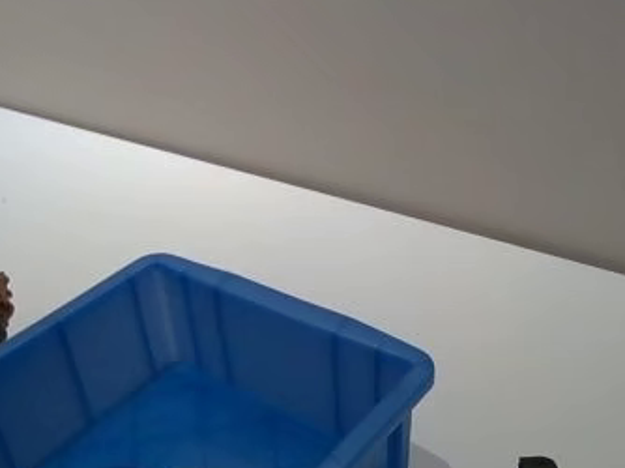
the box seen at (307, 332) depth (from camera) (centimetres): 35.0
range to the spot at (163, 296) (centimetres): 40.5
depth at the spot at (100, 405) (centimetres): 38.7
larger camera distance the spot at (176, 21) or the spot at (408, 94): spot at (176, 21)
depth diff the spot at (478, 4) - the spot at (195, 444) (centimetres): 11.3
d(the spot at (100, 405), the box seen at (307, 332)) (centimetres): 12.4
